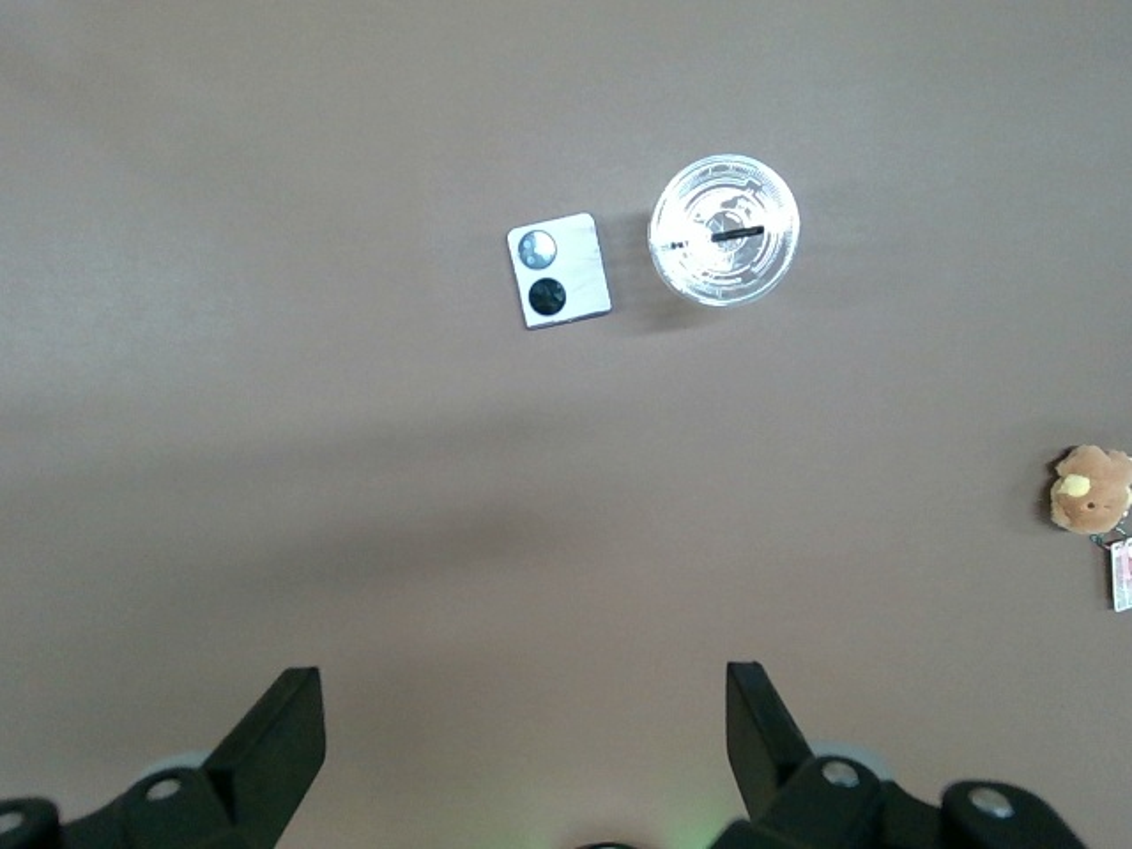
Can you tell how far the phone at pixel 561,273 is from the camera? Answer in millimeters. 588 millimeters
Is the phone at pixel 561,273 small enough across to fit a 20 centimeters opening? yes
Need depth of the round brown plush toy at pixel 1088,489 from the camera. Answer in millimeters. 588 millimeters
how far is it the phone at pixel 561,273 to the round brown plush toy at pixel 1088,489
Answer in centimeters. 49.4 centimeters
